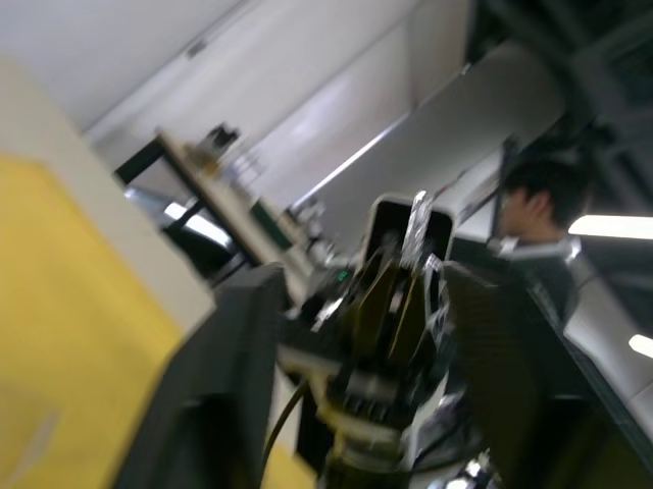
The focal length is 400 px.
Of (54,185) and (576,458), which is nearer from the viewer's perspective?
(576,458)

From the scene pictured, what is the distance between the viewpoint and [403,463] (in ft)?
0.614

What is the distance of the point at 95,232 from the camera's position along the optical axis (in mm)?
475

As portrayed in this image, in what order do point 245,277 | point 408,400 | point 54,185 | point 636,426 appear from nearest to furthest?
point 636,426 → point 245,277 → point 408,400 → point 54,185

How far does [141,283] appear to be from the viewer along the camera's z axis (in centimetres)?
48.6

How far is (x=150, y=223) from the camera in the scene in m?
0.708

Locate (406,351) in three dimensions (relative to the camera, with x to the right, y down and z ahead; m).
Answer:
(0.027, 0.036, 0.137)

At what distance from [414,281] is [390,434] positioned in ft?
0.237

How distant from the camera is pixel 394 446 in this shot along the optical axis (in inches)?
6.96

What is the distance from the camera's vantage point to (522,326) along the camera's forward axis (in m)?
0.069

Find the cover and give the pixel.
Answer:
(416, 219)

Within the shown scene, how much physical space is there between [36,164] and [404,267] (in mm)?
505

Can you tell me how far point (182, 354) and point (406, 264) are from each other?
0.081 metres

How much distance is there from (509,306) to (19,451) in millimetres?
267

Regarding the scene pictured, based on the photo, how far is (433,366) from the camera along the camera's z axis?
0.142 m

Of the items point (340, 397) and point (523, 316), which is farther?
point (340, 397)

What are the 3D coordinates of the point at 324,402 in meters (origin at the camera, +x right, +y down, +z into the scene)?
(-0.001, 0.062, 0.158)

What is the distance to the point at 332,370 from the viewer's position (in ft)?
0.499
